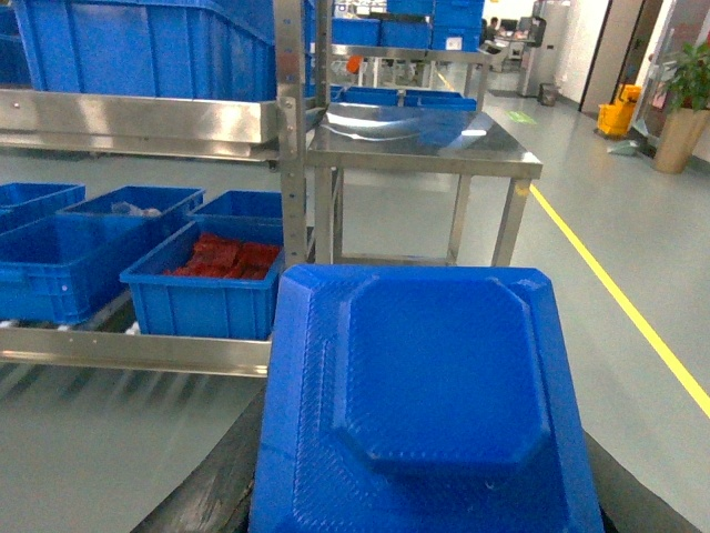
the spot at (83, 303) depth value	114.4 centimetres
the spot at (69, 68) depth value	77.5 centimetres
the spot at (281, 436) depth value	6.4 centimetres
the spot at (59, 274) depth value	108.4 centimetres
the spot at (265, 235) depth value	145.2 centimetres
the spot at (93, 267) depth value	116.9 centimetres
